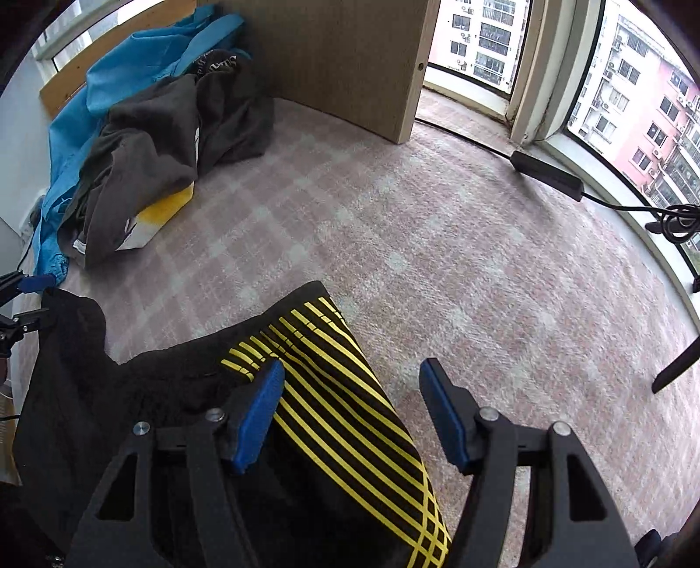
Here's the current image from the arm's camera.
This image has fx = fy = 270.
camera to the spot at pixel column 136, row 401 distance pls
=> ~11.5 cm
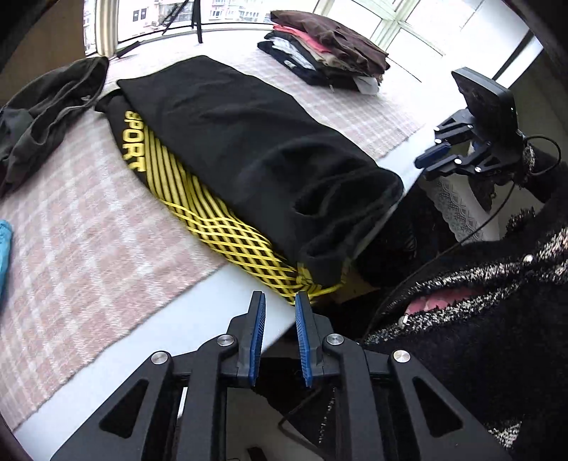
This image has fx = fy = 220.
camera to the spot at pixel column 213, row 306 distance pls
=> ~16.3 cm
